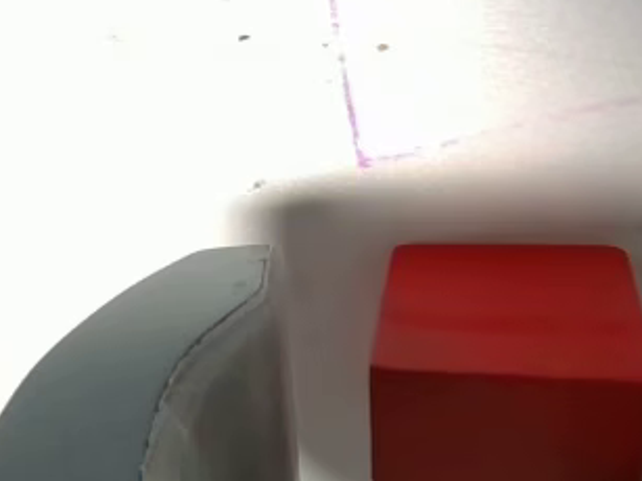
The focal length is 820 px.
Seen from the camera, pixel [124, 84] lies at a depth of 14.5 cm.
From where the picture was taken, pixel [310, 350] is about 16.5 cm away.
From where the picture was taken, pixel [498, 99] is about 13.6 cm away.
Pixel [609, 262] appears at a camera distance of 13.7 cm.
